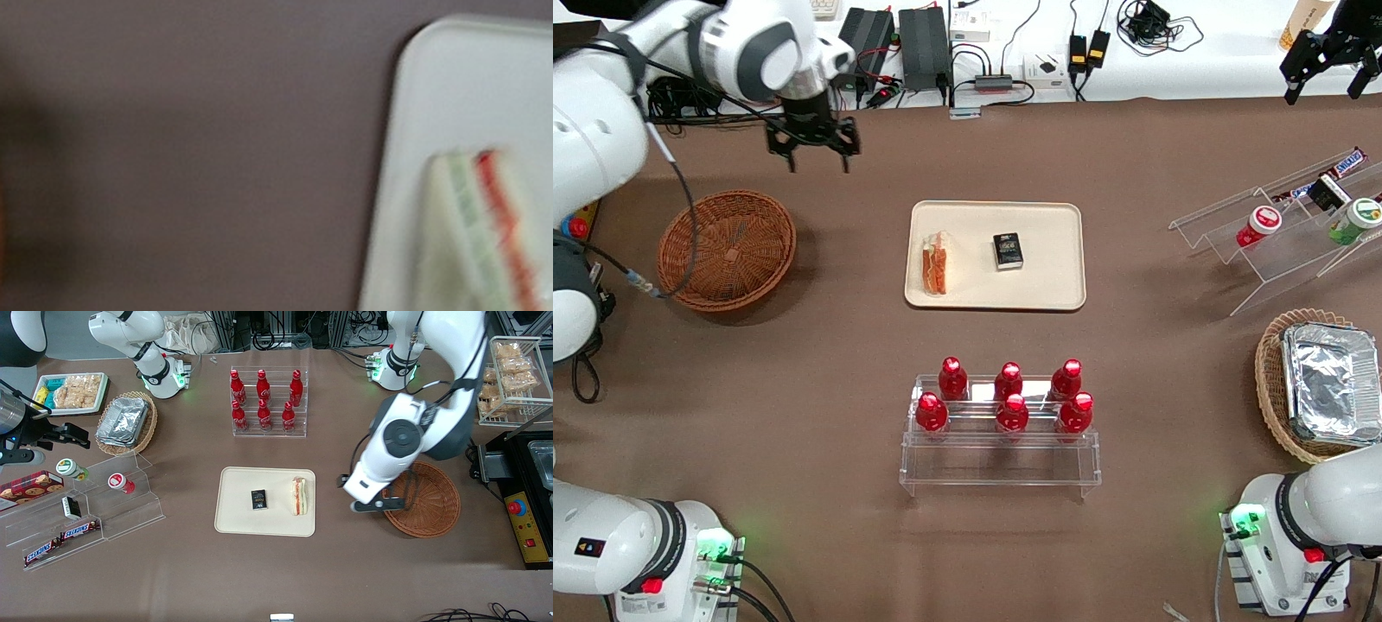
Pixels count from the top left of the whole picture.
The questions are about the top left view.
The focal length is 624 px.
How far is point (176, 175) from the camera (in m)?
0.41
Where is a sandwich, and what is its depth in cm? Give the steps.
Pixel: (484, 268)
Edge pixels: (414, 284), (536, 260)
Size in pixels = sqrt((536 - 414)^2 + (284 - 260)^2) = 124 px
Real size ≈ 8.2 cm
Distance = focal length * real size / size in pixels = 624 * 8.2 / 124 = 41.3 cm
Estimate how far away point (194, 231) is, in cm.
41.6
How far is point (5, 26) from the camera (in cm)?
39.0
